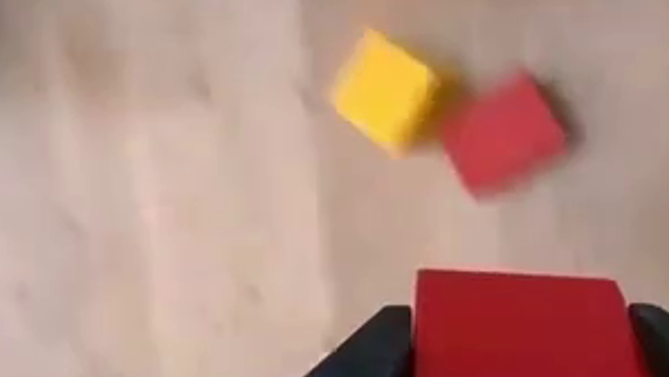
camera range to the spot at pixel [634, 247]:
23.8 cm.
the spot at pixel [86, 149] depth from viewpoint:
35.6 cm.
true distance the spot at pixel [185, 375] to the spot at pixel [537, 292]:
26.4 cm.
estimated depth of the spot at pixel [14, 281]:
38.5 cm.
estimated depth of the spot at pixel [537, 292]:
10.2 cm.
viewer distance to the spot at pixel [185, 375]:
33.7 cm.
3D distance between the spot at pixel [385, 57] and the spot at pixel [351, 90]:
1.7 cm.
